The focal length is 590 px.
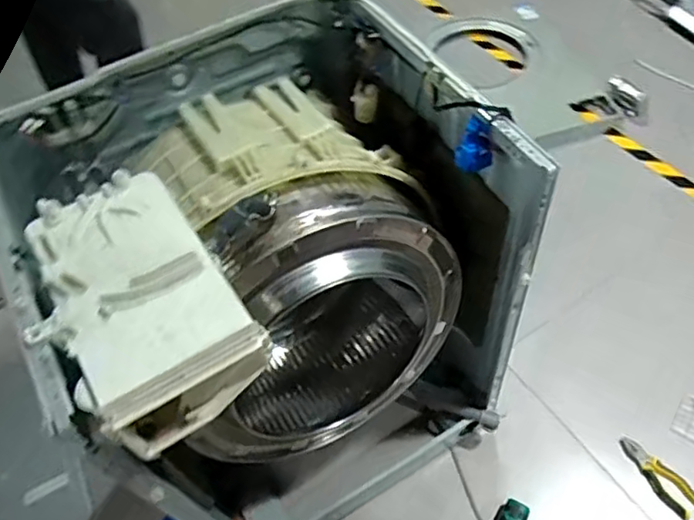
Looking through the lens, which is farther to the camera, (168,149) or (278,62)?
(278,62)

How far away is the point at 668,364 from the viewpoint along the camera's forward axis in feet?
4.391

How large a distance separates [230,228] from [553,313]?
3.299 ft

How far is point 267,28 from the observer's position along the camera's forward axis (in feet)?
3.083

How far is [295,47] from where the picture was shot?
0.992 m

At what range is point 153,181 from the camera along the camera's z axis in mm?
739

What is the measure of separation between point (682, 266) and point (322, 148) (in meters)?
1.131

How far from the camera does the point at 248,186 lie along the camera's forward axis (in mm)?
766

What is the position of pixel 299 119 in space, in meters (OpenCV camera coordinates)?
(-0.066, -0.199, 0.863)

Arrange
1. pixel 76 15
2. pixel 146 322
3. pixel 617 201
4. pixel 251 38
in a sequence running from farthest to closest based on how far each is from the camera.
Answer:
1. pixel 617 201
2. pixel 76 15
3. pixel 251 38
4. pixel 146 322

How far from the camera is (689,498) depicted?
1150 mm

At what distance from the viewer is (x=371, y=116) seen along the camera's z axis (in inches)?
38.19

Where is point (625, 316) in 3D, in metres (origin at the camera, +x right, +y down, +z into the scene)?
(0.698, 0.141, 1.443)

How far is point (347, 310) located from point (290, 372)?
0.162 metres

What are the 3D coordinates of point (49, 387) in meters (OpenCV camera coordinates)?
(-0.275, 0.119, 0.564)

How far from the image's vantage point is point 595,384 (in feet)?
4.352

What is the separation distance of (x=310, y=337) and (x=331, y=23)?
22.02 inches

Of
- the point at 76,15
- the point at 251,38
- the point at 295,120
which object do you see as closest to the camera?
the point at 295,120

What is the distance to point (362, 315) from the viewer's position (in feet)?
3.813

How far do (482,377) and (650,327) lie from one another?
513 millimetres

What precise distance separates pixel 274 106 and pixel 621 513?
3.376 feet

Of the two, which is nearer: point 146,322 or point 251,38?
point 146,322

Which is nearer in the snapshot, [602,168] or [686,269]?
[686,269]
